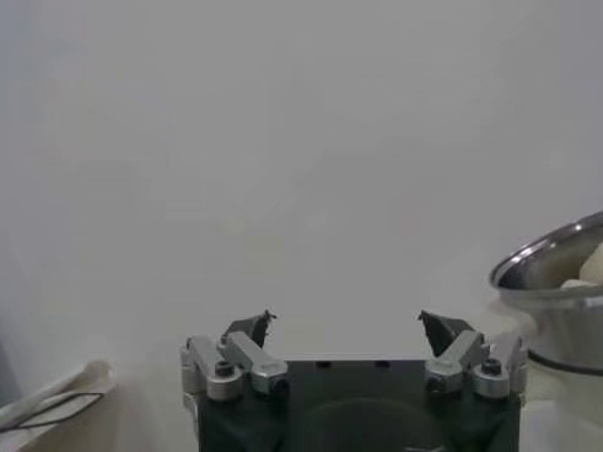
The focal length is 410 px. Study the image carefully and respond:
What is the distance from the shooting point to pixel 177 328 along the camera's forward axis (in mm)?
683

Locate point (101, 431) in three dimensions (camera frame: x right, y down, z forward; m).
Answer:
(-0.347, 0.357, 0.716)

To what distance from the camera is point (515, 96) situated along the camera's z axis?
557mm

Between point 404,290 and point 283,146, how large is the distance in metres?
0.295

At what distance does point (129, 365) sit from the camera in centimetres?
70.1

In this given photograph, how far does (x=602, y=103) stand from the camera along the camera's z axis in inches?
21.04

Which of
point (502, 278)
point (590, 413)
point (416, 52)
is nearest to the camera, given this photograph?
point (590, 413)

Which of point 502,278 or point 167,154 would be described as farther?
point 167,154

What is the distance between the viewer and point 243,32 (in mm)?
620

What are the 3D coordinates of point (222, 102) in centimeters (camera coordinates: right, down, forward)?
(-12.2, -19.3, 64.1)

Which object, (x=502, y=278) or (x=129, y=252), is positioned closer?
(x=502, y=278)

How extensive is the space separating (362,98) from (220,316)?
0.412m

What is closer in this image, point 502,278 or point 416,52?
point 502,278

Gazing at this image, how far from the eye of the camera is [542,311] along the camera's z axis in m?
0.333

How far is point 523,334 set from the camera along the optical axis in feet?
1.190

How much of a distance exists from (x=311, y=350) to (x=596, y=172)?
1.640ft

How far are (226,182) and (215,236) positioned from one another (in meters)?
0.089

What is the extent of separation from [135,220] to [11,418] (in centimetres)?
34.7

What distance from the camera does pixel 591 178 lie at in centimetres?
54.7

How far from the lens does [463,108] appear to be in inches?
22.94

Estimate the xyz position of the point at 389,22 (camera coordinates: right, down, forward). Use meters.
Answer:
(0.128, -0.294, 0.578)

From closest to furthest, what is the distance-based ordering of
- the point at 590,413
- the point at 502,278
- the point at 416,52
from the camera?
the point at 590,413 < the point at 502,278 < the point at 416,52

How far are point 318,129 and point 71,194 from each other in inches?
16.94
